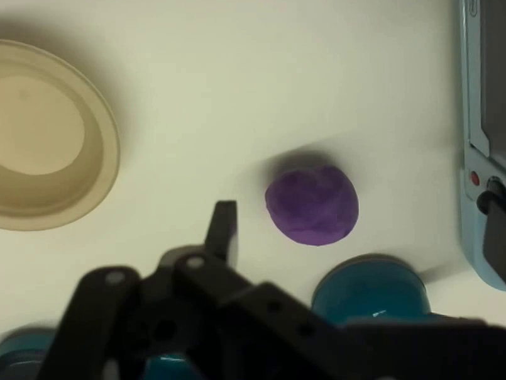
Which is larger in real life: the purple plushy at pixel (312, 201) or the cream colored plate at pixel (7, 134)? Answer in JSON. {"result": "cream colored plate"}
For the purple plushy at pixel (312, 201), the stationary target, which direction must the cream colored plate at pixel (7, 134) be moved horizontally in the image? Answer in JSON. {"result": "right"}
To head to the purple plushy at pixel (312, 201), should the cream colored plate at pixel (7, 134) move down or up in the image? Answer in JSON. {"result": "down"}
